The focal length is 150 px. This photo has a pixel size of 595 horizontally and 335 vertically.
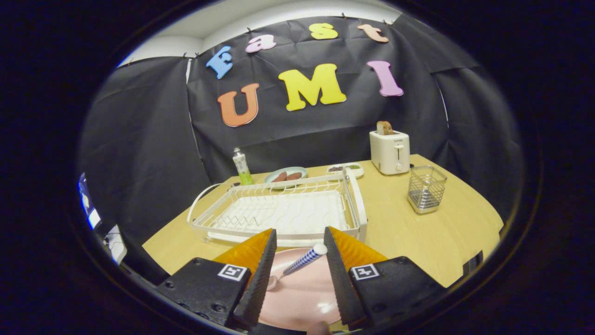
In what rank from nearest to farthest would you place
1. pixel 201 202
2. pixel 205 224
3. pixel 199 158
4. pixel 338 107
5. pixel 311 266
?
pixel 311 266 < pixel 205 224 < pixel 201 202 < pixel 338 107 < pixel 199 158

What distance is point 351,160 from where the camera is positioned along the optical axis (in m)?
0.849

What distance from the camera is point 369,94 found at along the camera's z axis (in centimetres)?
69.0

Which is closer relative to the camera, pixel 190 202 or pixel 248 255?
pixel 248 255

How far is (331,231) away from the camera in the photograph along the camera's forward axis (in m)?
0.132

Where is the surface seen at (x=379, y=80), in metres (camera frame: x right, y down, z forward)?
(0.465, -0.623, 0.639)

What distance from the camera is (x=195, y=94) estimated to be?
29.65 inches

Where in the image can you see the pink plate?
(302, 298)

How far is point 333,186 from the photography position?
53.7 centimetres

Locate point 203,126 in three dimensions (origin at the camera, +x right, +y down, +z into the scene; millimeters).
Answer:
(-699, -362, 846)

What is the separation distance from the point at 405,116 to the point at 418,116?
111 mm

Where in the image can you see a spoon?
[297,266]

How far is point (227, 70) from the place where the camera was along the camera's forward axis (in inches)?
28.05

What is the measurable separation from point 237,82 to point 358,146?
914mm

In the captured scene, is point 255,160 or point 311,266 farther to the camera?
point 255,160

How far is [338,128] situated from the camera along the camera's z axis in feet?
2.612

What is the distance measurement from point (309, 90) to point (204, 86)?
0.808 meters

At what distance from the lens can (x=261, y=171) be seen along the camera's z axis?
0.954 metres

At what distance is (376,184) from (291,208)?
31.0 centimetres
